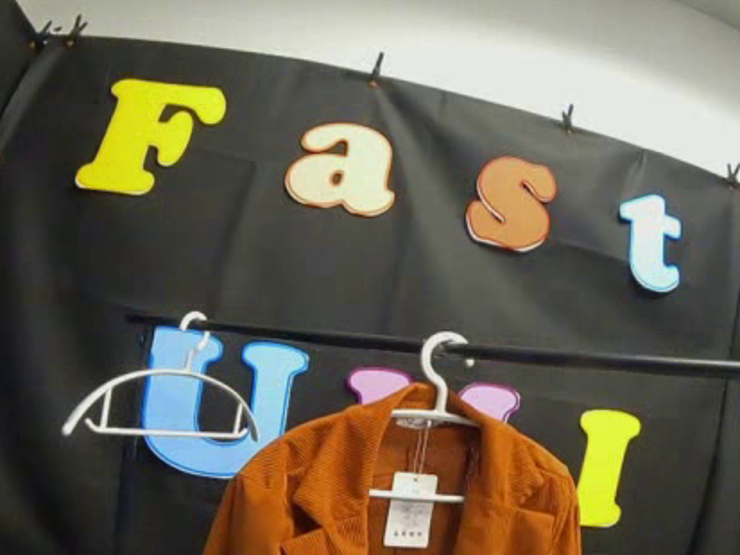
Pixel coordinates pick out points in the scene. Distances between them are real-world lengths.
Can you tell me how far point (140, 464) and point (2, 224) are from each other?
2.187 feet

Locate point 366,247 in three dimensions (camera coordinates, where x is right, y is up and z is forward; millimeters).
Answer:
(-8, 71, 1199)

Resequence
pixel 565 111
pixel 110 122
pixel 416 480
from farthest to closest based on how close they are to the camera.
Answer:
1. pixel 565 111
2. pixel 110 122
3. pixel 416 480

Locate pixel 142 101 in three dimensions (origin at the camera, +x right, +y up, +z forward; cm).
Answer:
(-53.7, 47.8, 121.9)

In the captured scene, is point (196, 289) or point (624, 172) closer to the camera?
point (196, 289)

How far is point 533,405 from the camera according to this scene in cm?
114.4

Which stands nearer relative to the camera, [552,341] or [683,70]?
[552,341]

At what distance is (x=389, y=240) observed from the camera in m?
1.213

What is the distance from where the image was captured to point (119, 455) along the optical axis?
1018mm

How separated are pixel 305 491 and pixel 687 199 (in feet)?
4.281

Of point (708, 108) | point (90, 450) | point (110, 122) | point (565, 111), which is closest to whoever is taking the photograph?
point (90, 450)

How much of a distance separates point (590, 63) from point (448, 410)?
5.487 feet

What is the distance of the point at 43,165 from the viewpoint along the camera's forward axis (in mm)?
1139

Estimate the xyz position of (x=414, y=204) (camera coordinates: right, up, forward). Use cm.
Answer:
(9.6, 18.2, 124.5)

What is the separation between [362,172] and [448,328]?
43.0 centimetres

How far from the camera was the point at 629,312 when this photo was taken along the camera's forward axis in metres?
1.227

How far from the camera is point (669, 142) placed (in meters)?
1.468

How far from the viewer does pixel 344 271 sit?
1178 millimetres

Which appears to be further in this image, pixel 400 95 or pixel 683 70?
pixel 683 70

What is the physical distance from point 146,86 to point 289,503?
3.761 ft

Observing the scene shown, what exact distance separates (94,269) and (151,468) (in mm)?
474

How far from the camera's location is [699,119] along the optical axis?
168.7 centimetres

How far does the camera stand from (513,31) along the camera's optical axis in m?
1.765
